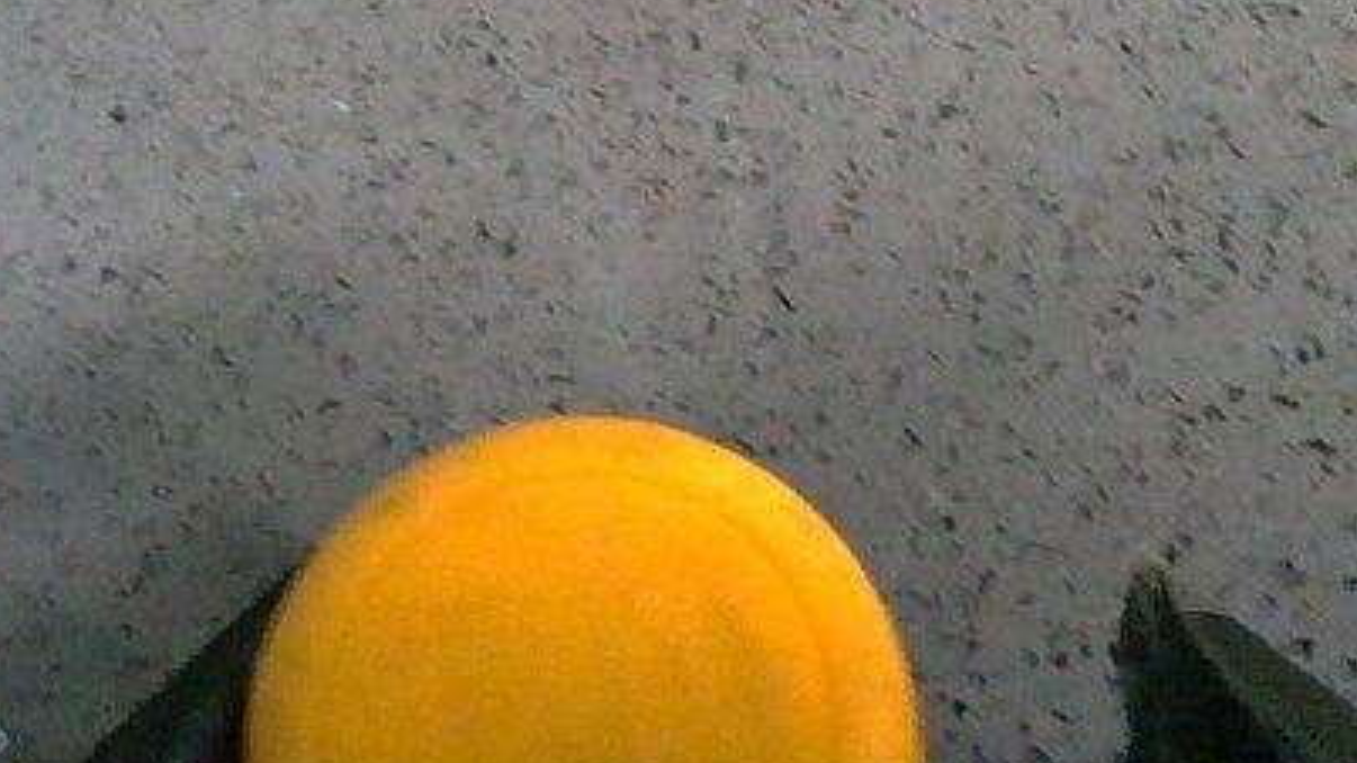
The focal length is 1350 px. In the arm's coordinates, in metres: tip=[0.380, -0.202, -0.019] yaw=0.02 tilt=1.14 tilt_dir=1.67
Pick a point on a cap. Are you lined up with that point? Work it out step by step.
Cap: pixel (582, 751)
Spot straight below the gripper: (721, 600)
Offset right in the picture ≈ -0.006 m
Offset up in the picture ≈ -0.019 m
Picture right, in the arm's axes = (cos(yaw), sin(yaw)) = (cos(0.02), sin(0.02)) = (1.000, 0.020)
Picture up, in the arm's axes = (-sin(yaw), cos(yaw)) = (-0.020, 1.000)
Move = offset right · picture right + offset up · picture up = -0.006 · (1.000, 0.020) + (-0.019) · (-0.020, 1.000) = (-0.006, -0.019) m
Target = tip + move = (0.380, -0.202) + (-0.006, -0.019) = (0.374, -0.221) m
Distance to move = √((-0.006)² + (-0.019)²) = 0.01992 m
Lined up (within 0.02 m)? 0.01992 < 0.02, so yes
